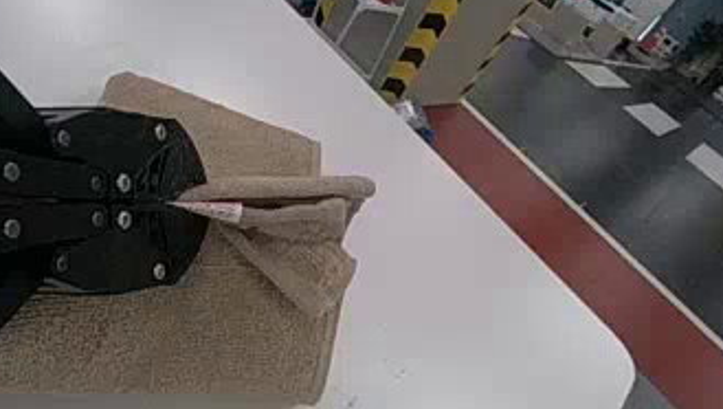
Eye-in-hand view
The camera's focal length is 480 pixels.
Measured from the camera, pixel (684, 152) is 5.76m away.
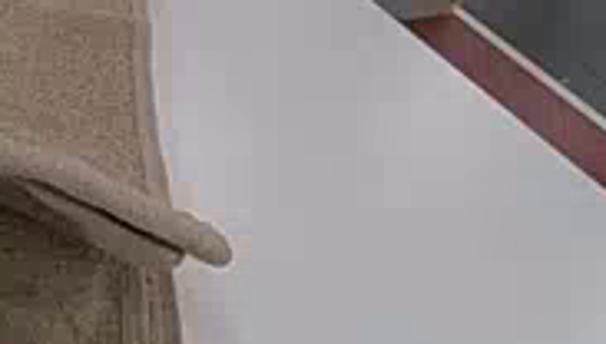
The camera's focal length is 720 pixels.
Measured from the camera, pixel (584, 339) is 0.37m away.
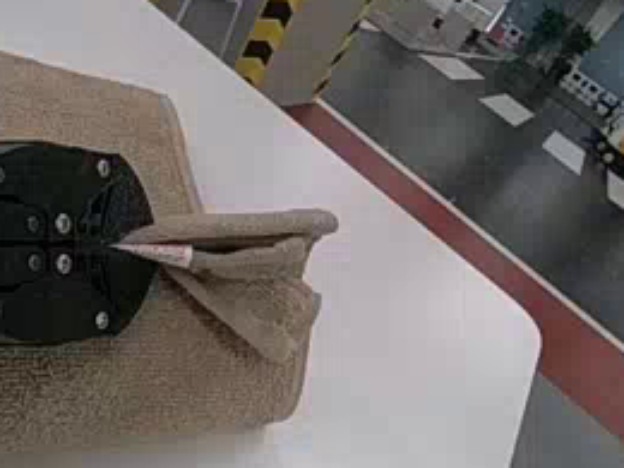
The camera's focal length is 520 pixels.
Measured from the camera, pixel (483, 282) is 0.50m away.
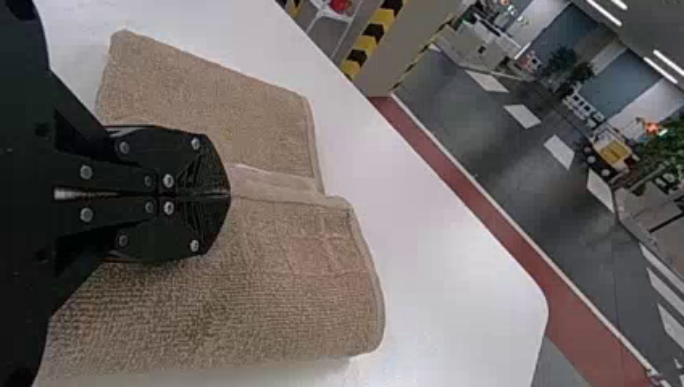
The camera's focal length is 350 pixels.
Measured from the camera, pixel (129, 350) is 0.16m away.
